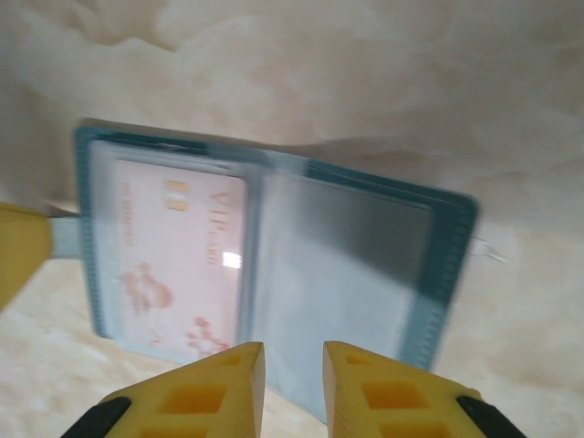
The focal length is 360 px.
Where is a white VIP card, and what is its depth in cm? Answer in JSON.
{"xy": [179, 218], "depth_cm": 14.0}
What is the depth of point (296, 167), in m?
0.138
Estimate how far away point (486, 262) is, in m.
0.137
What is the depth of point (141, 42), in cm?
13.4
